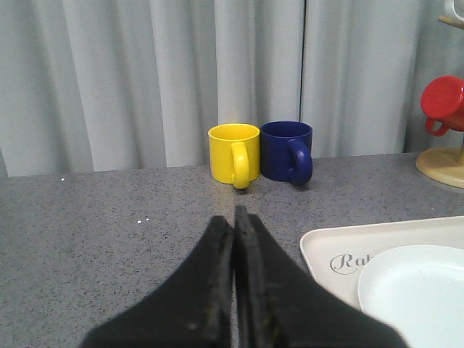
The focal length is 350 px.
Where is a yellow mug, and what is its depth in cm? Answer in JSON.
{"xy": [234, 141], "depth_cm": 56.9}
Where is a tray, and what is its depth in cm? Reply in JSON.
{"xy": [336, 253], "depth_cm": 42.5}
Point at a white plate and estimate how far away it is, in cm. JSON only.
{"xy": [411, 286], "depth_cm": 37.3}
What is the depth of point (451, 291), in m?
0.364
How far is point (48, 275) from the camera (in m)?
0.413
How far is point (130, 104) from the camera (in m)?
0.651
